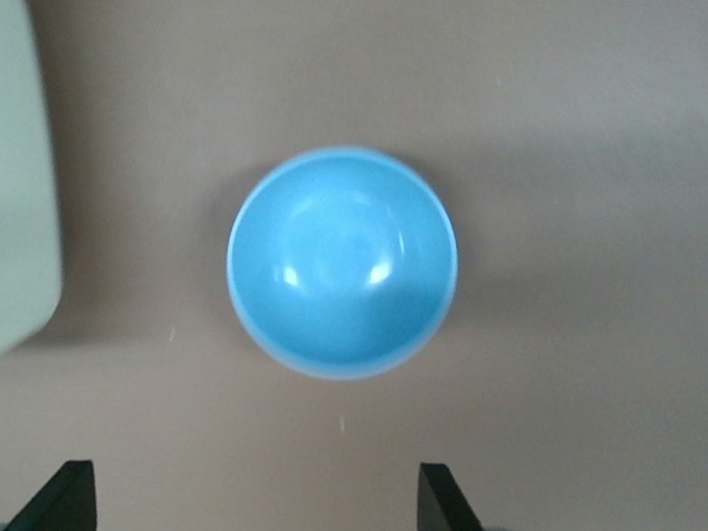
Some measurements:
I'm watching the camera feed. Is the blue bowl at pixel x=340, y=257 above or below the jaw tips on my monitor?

above

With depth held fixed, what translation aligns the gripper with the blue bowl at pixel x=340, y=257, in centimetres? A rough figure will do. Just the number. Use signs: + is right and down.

(4, -7)

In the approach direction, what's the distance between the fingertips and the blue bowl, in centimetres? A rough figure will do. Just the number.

19

